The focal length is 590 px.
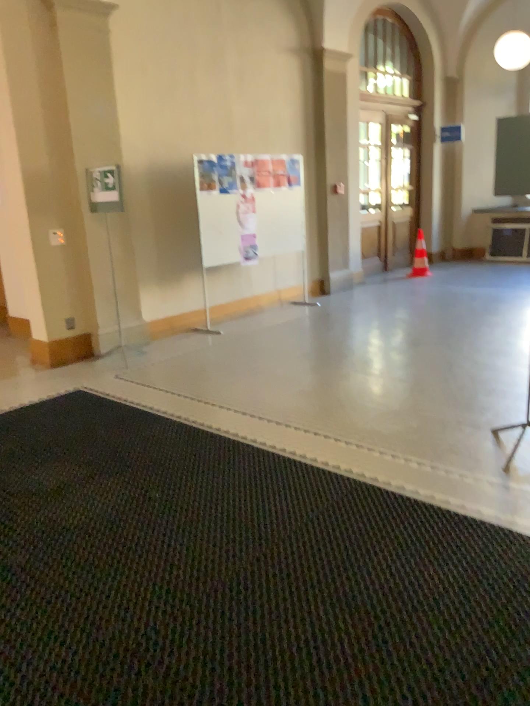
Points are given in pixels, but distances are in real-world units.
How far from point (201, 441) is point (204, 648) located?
5.83 ft

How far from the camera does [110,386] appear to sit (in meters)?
4.94

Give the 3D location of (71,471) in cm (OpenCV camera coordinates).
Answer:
(-111, 73, 341)

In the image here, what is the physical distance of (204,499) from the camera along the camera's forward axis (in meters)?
3.00

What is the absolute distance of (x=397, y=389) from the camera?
14.6 feet

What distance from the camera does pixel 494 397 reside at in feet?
13.6

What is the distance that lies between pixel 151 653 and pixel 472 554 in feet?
4.37

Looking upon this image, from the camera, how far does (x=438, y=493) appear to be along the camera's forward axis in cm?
294

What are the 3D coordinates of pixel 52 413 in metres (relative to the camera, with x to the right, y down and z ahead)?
(-1.58, 0.51, 4.42)

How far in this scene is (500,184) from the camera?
3154mm

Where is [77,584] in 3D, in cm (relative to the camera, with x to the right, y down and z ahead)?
(-76, 97, 240)

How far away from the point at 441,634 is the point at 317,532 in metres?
0.75

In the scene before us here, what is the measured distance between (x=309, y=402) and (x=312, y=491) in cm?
130

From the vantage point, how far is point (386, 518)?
275cm

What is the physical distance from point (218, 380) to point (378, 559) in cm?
266

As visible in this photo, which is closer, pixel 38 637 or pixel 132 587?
pixel 38 637

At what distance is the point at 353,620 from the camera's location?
2.12 metres

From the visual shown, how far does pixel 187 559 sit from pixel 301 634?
649 millimetres

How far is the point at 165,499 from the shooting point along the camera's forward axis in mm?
3016
